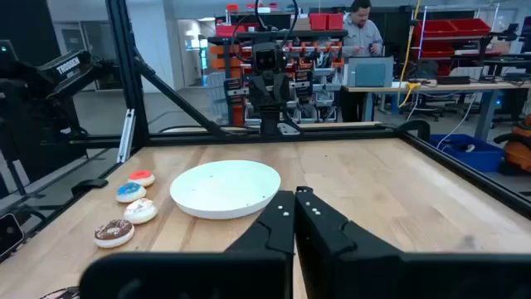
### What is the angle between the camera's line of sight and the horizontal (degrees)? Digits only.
21

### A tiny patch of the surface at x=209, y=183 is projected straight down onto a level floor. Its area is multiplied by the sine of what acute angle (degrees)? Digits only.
85

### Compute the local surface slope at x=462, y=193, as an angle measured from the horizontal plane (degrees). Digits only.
0

